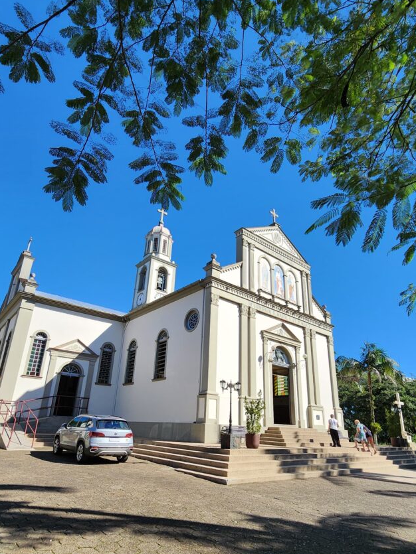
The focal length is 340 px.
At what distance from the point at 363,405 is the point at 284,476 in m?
32.0

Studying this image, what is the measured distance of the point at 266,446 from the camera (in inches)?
547

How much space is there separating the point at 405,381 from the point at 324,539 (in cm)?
3645

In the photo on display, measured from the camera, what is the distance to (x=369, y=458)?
13.8 meters

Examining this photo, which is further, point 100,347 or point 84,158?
point 100,347

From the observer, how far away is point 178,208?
4591 mm

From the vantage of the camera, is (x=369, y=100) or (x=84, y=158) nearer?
(x=84, y=158)

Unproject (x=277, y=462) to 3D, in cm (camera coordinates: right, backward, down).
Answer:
(233, -1076, 625)

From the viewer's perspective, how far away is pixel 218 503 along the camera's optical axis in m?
6.36

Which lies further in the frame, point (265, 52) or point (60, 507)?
point (60, 507)

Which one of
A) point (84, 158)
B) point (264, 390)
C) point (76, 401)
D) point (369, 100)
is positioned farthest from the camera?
point (76, 401)

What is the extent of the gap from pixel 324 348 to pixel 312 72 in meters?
19.0

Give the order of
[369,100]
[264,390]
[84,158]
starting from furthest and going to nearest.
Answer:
[264,390]
[369,100]
[84,158]

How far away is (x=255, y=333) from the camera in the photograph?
55.4ft

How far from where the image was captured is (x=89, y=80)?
4.05 m

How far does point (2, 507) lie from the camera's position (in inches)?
200

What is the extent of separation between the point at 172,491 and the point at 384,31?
855 cm

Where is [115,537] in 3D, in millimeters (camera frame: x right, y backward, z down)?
(-1187, -4087, 3368)

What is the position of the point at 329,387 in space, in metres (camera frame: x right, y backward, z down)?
(7.24, -19.52, 6.65)

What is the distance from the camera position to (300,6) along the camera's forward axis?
4.08 meters

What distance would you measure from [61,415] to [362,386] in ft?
106

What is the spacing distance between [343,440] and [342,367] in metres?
14.3

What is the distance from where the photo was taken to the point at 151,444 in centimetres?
1415
